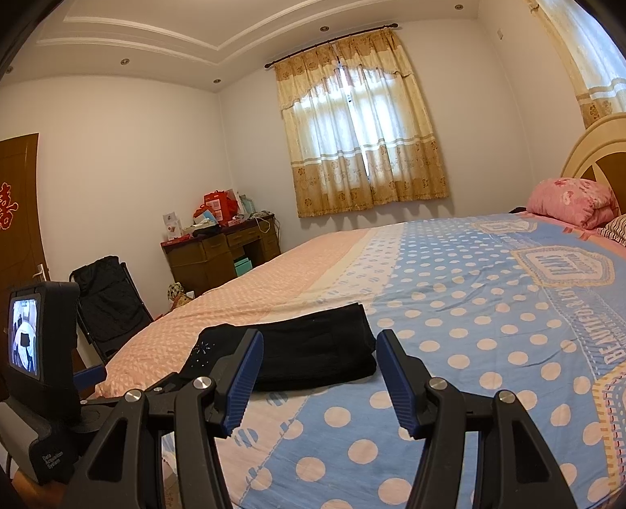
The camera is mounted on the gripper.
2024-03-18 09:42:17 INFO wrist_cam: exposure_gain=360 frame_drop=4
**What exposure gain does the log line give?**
360

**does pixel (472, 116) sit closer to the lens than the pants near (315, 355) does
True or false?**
False

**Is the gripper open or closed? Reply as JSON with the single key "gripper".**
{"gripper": "open"}

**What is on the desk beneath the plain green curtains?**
The curtains aren't plain green; they're yellow and cream with a pattern, and the desk in the corner has a red bag among the things on it.

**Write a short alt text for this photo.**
A gripper reaches toward folded black fabric on a bed in a white-walled bedroom with a curtained window.

